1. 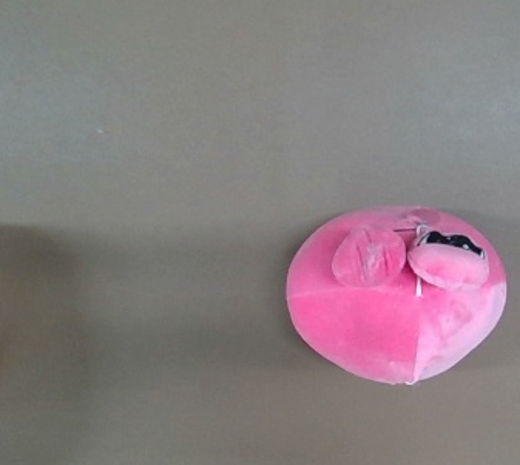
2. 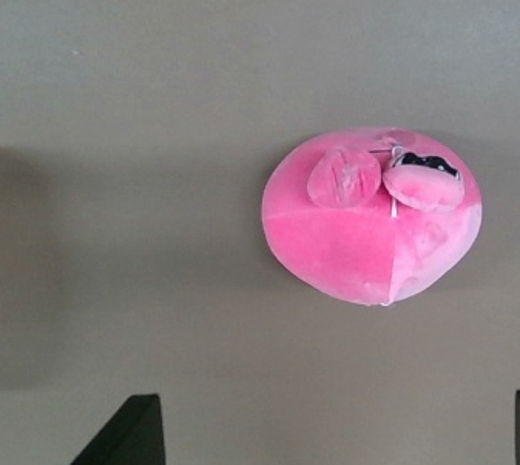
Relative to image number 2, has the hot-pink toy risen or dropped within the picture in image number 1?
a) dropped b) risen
a
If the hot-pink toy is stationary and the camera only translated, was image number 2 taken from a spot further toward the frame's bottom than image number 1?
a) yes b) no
a
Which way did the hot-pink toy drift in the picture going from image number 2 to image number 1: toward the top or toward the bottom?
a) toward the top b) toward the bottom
b
